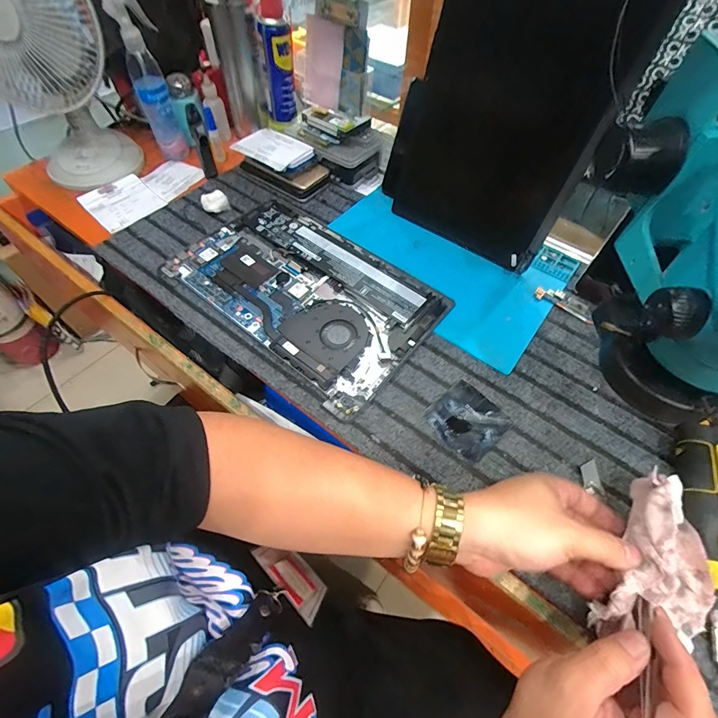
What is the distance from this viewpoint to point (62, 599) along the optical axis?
0.191m

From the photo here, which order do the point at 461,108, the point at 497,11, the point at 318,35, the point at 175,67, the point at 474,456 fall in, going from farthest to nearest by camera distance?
the point at 175,67 → the point at 318,35 → the point at 461,108 → the point at 497,11 → the point at 474,456

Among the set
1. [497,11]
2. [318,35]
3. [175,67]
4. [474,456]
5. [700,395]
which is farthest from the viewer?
[175,67]

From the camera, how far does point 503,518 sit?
0.898 feet

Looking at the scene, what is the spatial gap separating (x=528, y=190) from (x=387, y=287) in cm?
30.4

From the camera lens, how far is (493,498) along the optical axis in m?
0.286

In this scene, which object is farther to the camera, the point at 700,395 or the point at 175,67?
the point at 175,67

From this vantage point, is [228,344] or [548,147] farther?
[548,147]

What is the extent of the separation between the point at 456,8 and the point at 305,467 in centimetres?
54.0

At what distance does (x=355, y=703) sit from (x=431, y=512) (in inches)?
11.22

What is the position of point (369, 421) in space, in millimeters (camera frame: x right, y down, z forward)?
(12, 70, 411)

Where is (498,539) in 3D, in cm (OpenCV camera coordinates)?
(10.2, 13.2, 26.6)

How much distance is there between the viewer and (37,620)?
0.176m

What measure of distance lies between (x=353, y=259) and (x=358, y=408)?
23.2 centimetres

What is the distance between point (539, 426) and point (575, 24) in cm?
49.6

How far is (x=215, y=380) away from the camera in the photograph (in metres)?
0.444

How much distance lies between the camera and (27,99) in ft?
1.857

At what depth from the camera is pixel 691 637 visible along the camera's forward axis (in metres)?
0.311

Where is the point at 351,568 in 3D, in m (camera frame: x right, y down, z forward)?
(-0.020, 0.580, 1.006)

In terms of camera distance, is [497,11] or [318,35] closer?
[497,11]

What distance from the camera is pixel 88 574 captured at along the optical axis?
0.688 ft

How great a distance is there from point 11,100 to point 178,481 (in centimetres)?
67.9

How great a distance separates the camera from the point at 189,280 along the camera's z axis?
509 millimetres
